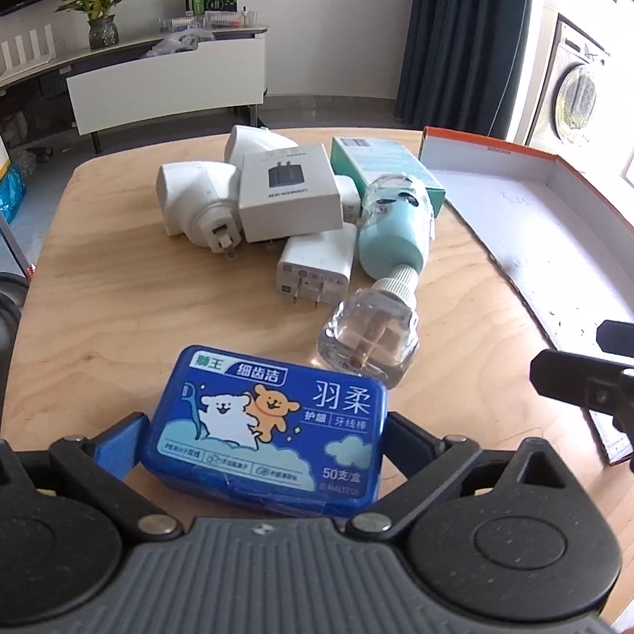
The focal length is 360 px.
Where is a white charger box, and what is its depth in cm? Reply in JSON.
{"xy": [290, 194], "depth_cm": 19.3}
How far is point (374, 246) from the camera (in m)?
0.201
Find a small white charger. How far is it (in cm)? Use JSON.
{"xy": [314, 265], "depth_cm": 19.7}
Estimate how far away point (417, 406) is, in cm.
17.2
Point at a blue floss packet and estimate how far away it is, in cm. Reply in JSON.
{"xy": [244, 430], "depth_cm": 12.4}
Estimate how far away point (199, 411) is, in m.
0.128
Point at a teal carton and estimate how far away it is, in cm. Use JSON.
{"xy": [363, 159], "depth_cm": 27.6}
